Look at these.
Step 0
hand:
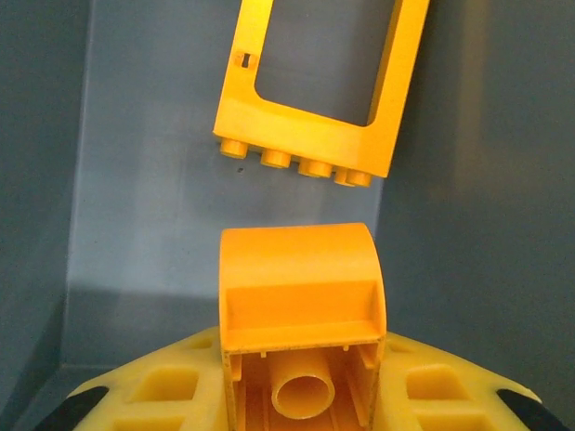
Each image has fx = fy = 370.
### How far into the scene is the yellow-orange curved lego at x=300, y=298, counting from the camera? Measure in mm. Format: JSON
{"estimate_mm": 63}

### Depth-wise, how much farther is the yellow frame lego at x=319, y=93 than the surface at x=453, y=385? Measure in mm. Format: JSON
{"estimate_mm": 92}

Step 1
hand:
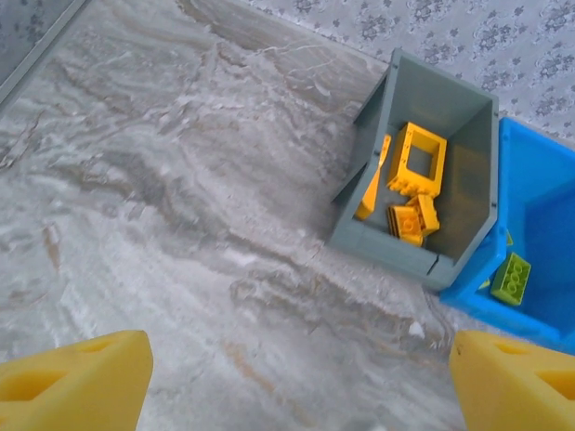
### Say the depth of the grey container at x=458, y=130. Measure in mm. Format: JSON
{"estimate_mm": 512}

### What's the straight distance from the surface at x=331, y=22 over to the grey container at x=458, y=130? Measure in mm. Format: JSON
{"estimate_mm": 272}

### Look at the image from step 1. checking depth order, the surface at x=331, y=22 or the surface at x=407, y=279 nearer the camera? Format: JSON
{"estimate": "surface at x=407, y=279"}

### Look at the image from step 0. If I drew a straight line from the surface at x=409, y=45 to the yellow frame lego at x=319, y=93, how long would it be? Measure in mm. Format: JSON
{"estimate_mm": 41}

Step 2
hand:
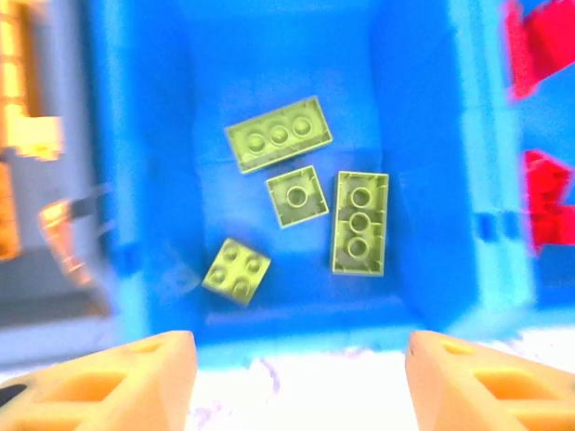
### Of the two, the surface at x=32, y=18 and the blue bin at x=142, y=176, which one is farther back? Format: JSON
{"estimate": "surface at x=32, y=18"}

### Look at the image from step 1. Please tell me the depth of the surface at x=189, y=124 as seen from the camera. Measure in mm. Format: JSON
{"estimate_mm": 461}

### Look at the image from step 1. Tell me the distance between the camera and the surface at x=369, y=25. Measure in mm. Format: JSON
{"estimate_mm": 580}

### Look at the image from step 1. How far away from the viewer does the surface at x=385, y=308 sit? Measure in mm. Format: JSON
{"estimate_mm": 430}

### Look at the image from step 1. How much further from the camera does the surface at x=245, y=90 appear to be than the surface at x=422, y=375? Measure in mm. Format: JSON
{"estimate_mm": 96}

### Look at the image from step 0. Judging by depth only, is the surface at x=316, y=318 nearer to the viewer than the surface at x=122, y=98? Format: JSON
{"estimate": true}

